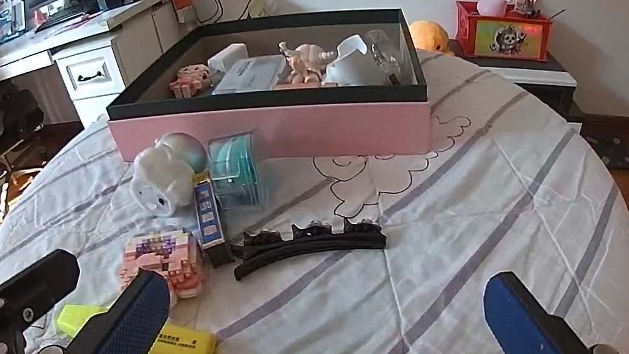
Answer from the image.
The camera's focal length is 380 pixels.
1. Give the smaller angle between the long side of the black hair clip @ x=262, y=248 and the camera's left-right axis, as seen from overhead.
About 10°
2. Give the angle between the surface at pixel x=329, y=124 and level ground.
About 89°
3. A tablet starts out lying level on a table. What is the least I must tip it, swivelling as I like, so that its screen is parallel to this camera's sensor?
About 52°
